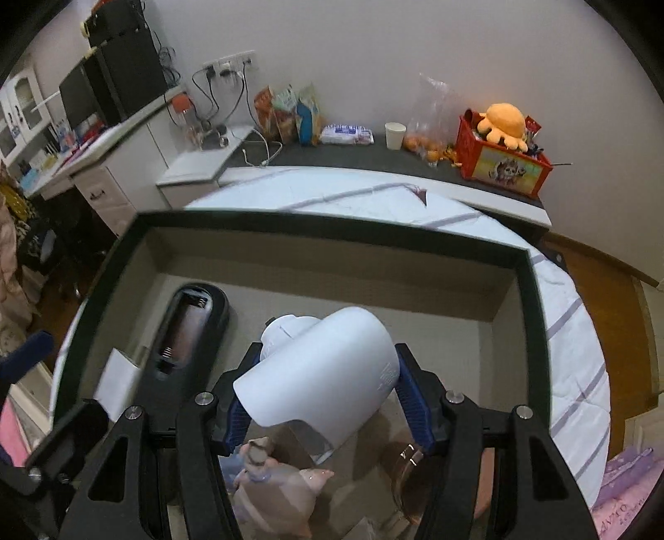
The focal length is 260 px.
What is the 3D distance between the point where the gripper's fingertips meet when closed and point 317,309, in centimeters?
4.5

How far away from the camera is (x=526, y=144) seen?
1.844 feet

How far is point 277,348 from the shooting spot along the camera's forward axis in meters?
0.087

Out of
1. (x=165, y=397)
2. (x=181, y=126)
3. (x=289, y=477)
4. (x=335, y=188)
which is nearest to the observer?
(x=289, y=477)

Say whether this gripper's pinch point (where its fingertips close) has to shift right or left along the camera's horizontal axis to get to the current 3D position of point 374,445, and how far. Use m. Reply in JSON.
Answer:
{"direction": "right", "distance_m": 0.025}

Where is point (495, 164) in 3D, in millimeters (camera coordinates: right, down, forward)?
(551, -392, 637)

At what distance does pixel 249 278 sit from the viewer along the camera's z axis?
18.1cm

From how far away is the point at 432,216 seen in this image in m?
0.209

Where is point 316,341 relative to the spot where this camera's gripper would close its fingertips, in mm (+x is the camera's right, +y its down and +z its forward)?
(-5, -18, -46)

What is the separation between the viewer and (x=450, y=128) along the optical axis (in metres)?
0.758

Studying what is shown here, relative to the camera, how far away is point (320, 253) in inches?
6.26

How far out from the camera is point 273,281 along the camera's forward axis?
0.179 m

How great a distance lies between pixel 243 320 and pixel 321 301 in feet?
0.181

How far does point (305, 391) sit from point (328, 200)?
0.606ft

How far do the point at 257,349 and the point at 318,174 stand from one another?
206mm

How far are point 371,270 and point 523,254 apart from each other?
9.8 centimetres

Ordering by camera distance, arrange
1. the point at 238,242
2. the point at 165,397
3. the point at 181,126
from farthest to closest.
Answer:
the point at 181,126, the point at 238,242, the point at 165,397

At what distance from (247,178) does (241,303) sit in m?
0.735

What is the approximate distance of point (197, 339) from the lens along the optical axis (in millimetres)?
137

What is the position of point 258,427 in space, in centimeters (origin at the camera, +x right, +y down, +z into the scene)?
(-4.1, 8.5, 13.2)

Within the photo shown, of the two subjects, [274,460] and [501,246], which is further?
[501,246]

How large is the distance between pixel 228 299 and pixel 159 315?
0.065m

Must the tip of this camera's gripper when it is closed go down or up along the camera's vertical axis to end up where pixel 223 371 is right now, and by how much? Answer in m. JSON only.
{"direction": "down", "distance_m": 0.020}

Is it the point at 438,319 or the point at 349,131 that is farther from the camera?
the point at 349,131

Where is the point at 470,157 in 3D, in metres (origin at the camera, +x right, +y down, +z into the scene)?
(0.463, -0.412, 0.661)

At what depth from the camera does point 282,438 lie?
0.128 metres
